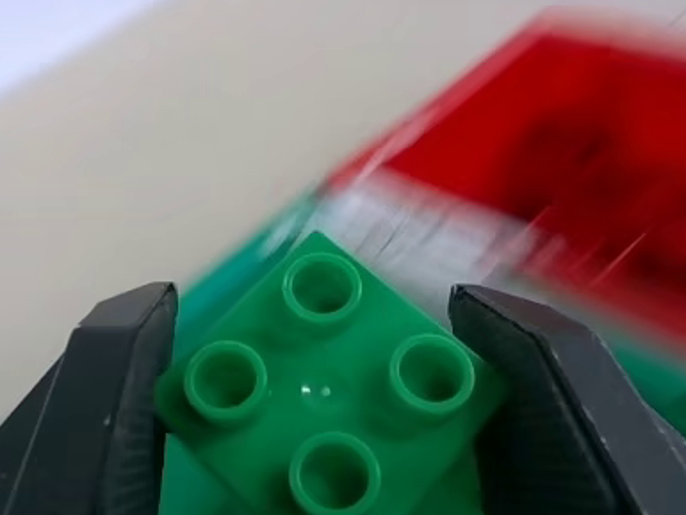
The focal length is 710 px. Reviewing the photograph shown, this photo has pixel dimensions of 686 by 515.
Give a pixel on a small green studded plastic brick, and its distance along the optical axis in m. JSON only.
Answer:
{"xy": [325, 403], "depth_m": 0.082}

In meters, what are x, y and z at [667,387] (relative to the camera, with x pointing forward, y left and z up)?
(0.150, -0.065, -0.027)

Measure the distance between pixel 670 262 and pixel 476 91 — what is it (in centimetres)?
8.5

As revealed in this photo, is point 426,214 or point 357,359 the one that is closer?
point 357,359

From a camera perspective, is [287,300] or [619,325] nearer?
[287,300]

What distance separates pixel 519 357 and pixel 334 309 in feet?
0.076

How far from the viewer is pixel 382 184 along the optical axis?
8.88 inches

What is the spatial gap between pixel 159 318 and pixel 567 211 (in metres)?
0.193

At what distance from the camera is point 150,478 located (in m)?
0.075

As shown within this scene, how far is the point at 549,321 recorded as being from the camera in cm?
8.7

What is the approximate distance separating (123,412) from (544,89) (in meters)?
0.227

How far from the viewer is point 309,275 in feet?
0.293

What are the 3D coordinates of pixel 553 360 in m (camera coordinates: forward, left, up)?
(0.076, -0.022, -0.011)

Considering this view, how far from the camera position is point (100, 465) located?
0.195 ft

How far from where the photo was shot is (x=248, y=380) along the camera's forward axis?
8.3 centimetres

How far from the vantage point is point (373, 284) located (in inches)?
3.51

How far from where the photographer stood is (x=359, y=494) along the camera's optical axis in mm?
77
